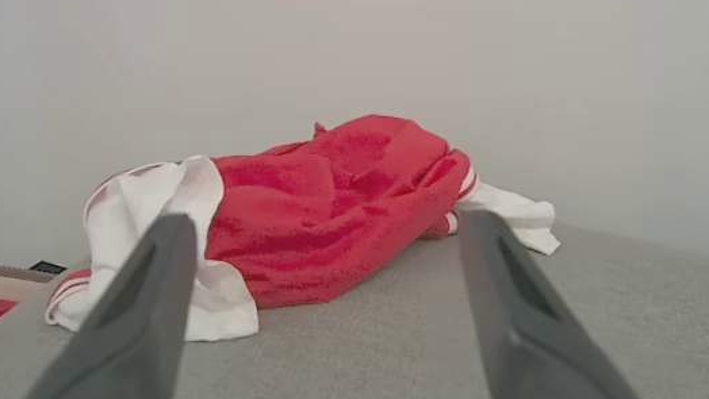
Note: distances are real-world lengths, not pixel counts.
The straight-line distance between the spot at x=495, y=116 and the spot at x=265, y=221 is 0.392 m.
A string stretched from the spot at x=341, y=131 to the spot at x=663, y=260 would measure 0.239 m.
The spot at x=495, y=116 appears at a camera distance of 0.697 m.
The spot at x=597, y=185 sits 0.699 m from the camera.
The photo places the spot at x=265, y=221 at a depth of 0.373 m.
